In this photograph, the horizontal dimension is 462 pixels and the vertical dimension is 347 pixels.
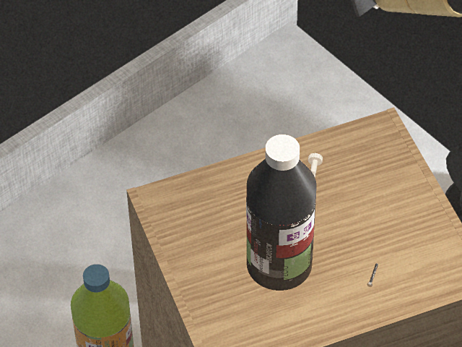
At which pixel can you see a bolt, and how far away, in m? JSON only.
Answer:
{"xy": [315, 162], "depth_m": 1.607}

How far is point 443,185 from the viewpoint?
6.999ft

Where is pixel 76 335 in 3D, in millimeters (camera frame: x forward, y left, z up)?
(1888, 183, -191)

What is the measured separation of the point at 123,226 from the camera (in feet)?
6.878

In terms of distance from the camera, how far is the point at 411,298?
4.984 ft

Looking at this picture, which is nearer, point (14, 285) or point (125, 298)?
point (125, 298)

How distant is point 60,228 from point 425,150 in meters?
0.504

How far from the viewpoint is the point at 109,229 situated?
2.094 meters

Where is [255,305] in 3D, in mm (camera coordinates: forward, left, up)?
(1516, -24, -125)

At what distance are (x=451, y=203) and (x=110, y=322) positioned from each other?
502 millimetres

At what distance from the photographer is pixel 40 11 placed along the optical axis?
360.2cm

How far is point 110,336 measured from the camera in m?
1.859

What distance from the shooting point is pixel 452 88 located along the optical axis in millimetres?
3453

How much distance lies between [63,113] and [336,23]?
1.577 metres

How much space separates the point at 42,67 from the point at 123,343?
1.693 meters

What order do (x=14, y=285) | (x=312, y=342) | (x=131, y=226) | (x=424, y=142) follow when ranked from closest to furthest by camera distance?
(x=312, y=342)
(x=131, y=226)
(x=14, y=285)
(x=424, y=142)

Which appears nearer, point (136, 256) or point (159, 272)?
point (159, 272)

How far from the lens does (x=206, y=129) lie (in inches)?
86.41
